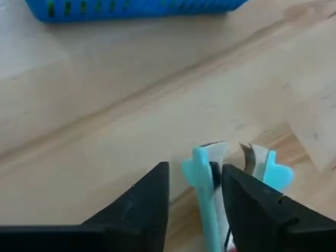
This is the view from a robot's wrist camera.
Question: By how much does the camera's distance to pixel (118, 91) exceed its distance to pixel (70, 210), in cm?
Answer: 3 cm

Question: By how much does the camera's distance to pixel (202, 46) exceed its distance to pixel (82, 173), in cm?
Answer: 5 cm

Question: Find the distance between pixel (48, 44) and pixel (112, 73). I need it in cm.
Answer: 4 cm

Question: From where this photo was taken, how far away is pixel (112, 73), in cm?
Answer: 14 cm

